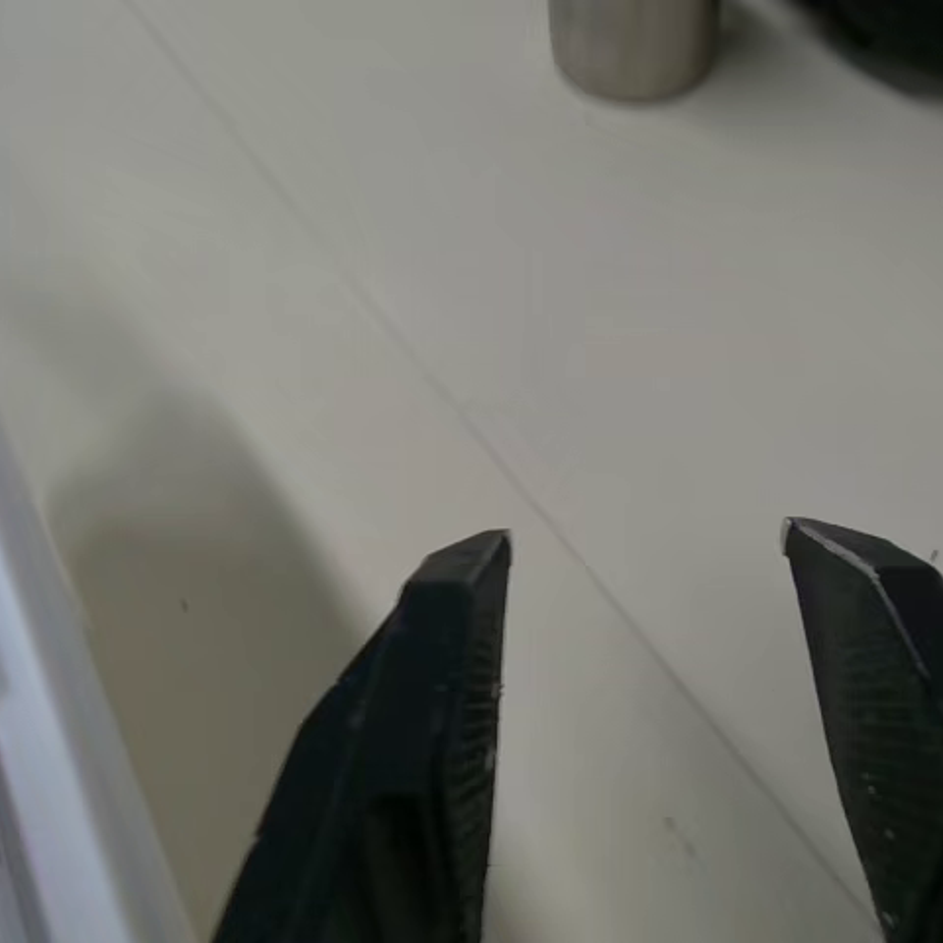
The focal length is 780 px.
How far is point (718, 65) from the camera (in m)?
0.331
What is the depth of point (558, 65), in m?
0.330
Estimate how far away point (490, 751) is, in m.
0.079
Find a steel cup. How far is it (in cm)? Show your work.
Location: (633, 42)
Opposite edges: (553, 52), (716, 52)
Span in the image = 716 - 553 = 163 px
True span ~ 6.8 cm
Depth = focal length * true span / span in the image = 780 * 6.8 / 163 = 32.5 cm
